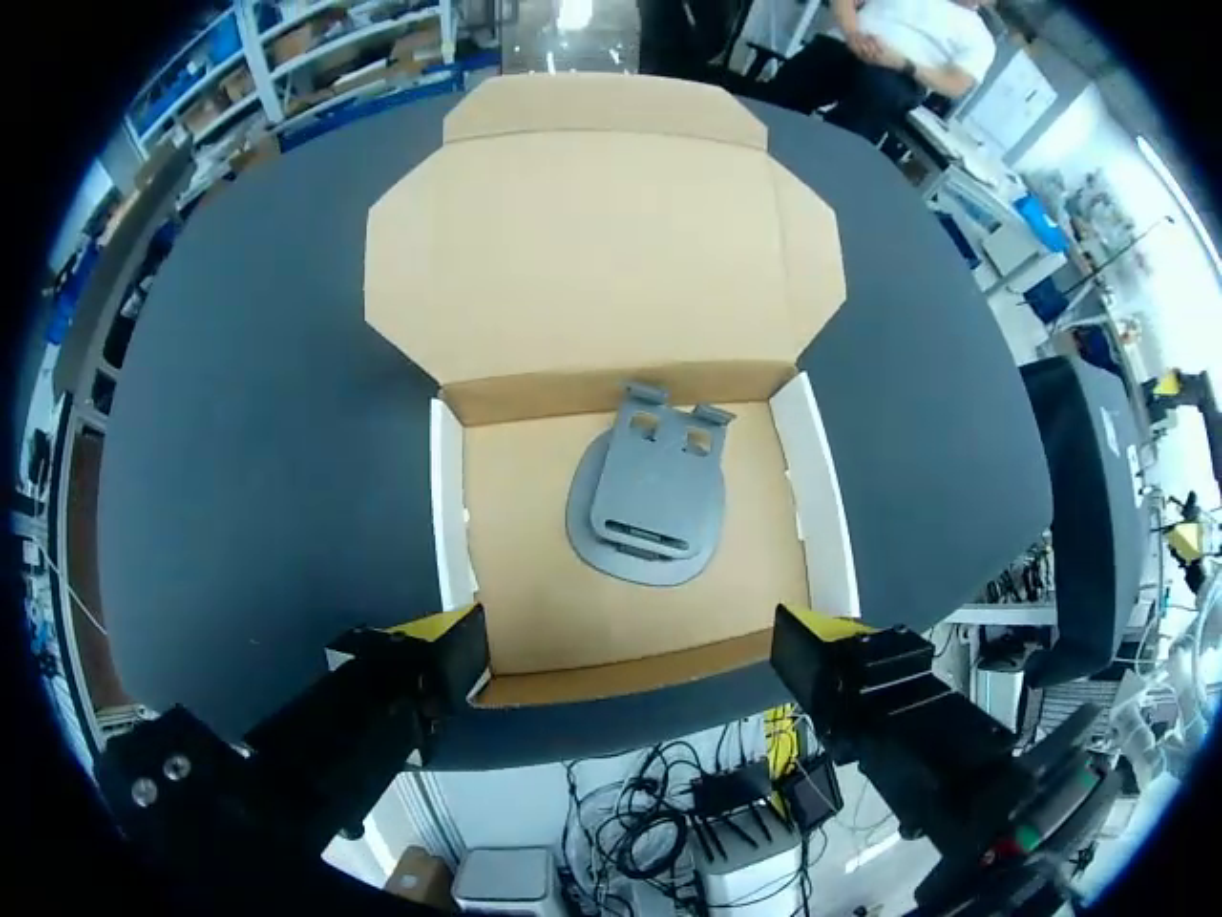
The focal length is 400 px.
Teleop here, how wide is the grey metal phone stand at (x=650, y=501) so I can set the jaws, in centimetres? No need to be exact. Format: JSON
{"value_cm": 8}
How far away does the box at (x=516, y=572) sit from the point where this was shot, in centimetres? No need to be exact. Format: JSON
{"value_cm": 20}
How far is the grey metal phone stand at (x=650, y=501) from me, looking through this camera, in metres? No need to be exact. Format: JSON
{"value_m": 0.21}
